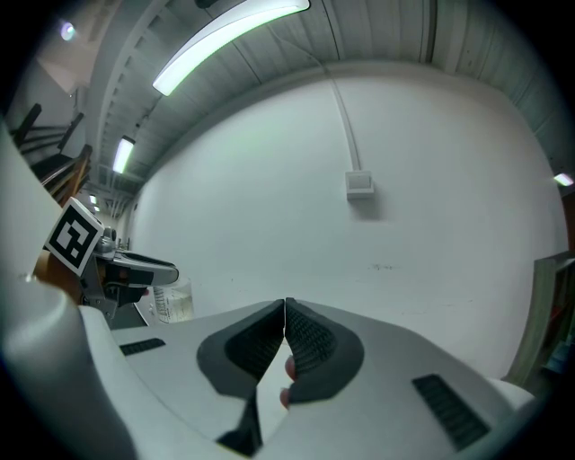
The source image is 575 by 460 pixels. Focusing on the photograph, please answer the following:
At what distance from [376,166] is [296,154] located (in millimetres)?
326

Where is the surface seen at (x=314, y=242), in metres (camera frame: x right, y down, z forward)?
(0.088, 0.036, 0.449)

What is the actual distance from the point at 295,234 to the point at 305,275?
147 mm

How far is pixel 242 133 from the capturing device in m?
0.741

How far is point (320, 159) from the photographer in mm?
495

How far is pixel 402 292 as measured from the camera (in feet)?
1.026

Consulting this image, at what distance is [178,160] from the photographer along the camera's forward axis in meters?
1.146

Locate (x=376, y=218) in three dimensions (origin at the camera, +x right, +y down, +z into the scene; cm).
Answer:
(28.1, -4.0, 38.3)

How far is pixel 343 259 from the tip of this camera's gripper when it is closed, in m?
0.349

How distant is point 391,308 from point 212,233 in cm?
81.0

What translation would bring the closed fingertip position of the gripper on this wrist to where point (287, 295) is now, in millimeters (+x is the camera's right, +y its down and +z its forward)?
(4, 170, 342)

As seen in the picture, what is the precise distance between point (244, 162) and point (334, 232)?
582 mm

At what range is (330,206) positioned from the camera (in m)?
0.449

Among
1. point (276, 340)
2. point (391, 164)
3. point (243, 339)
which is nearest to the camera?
point (243, 339)

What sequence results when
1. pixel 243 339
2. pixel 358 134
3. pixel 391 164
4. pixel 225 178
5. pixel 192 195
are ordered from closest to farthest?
pixel 243 339 → pixel 391 164 → pixel 358 134 → pixel 225 178 → pixel 192 195

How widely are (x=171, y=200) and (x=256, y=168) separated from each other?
0.976 m

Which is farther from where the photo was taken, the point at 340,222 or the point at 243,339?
the point at 340,222

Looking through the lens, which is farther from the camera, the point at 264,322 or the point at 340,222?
the point at 340,222

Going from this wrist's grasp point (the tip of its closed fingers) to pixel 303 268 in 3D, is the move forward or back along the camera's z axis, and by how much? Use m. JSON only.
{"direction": "forward", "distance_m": 0.339}

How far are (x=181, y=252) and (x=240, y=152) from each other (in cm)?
73.1

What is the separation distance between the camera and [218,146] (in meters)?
0.817

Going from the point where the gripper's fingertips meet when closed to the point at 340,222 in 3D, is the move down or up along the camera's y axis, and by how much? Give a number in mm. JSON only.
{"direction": "up", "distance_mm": 82}

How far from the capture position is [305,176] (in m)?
0.506

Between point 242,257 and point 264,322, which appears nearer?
point 264,322

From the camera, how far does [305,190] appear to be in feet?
1.628

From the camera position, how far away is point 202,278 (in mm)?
632

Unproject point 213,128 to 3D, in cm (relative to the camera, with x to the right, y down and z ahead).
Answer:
(-66.9, -92.9, 95.5)
